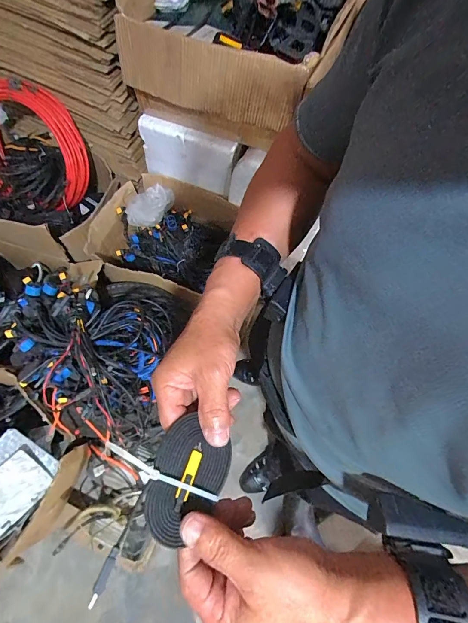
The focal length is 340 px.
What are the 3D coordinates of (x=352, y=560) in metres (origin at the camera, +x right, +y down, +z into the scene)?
(0.088, 0.187, 0.276)

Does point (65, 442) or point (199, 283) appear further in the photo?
point (199, 283)

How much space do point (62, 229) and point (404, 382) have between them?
105.7cm

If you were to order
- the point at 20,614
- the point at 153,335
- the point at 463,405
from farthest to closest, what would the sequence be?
1. the point at 20,614
2. the point at 153,335
3. the point at 463,405

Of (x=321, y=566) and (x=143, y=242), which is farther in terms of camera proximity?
(x=143, y=242)

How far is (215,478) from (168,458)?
41 millimetres

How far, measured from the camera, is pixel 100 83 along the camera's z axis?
80.5cm

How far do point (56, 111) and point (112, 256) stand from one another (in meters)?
0.441

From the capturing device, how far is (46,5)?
2.265 feet

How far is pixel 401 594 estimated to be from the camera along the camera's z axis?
0.831 feet

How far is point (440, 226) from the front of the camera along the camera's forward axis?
18.2 centimetres

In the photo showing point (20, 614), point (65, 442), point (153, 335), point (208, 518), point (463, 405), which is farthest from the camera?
point (20, 614)

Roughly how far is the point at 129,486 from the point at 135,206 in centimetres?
81.9

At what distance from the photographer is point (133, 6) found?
0.723m

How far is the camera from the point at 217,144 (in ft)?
2.872

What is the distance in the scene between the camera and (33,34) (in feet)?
2.511

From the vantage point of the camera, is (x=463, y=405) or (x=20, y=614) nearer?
(x=463, y=405)

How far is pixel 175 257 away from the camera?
1111mm

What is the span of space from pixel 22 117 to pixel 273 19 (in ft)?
2.858

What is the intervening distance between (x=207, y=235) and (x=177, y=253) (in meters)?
0.119

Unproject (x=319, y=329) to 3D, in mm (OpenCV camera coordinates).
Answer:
(73, 14, 304)

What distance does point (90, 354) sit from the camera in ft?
2.179

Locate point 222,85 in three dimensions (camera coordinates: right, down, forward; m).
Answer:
(-0.025, -0.489, 0.711)
